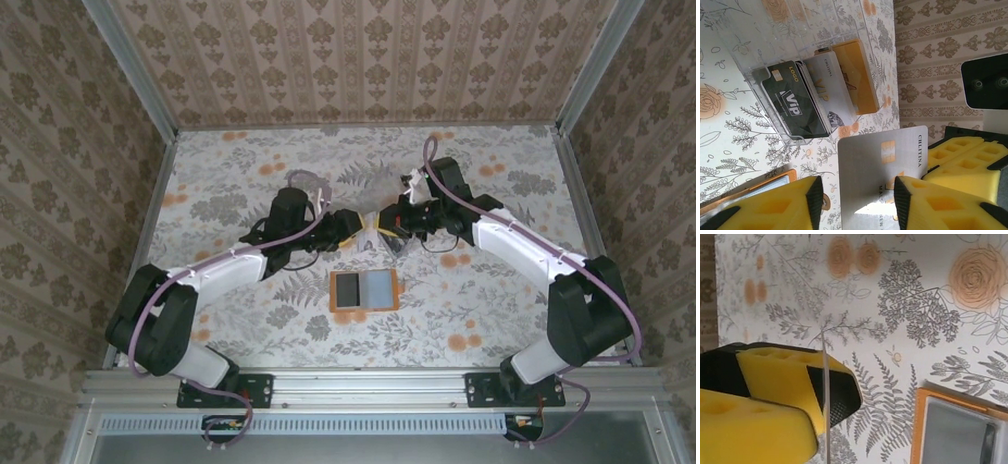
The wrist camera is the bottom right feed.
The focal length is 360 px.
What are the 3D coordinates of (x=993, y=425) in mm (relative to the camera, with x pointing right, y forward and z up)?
(87, 228, -48)

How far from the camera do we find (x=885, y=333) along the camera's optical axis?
30.8 cm

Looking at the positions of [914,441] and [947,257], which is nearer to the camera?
[947,257]

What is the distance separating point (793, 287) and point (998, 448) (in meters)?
0.28

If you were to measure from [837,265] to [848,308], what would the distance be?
0.04m

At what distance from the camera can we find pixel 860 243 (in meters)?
0.32

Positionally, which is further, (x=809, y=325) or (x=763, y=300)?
(x=763, y=300)

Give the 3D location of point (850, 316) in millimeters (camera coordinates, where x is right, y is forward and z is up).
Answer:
(-4, 342, 31)

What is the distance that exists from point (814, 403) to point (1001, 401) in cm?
14.1

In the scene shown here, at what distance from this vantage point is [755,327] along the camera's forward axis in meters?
0.51

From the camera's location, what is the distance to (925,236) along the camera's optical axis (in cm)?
26.6

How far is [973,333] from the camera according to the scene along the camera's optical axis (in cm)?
24.5

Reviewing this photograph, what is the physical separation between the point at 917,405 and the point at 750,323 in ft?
1.08

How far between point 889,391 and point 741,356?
17.5cm

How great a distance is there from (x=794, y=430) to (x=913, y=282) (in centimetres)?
20.0

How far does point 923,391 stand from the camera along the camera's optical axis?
0.896ft

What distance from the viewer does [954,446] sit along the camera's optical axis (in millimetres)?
251

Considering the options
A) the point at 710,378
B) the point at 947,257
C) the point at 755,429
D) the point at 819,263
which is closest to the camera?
the point at 755,429

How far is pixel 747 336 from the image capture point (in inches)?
21.09

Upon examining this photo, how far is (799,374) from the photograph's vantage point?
149mm

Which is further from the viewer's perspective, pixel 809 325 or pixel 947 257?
pixel 809 325

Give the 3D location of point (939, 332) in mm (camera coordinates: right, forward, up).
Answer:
(62, 266, 12)

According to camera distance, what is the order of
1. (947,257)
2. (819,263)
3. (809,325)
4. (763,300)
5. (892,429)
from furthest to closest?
(763,300)
(809,325)
(819,263)
(892,429)
(947,257)
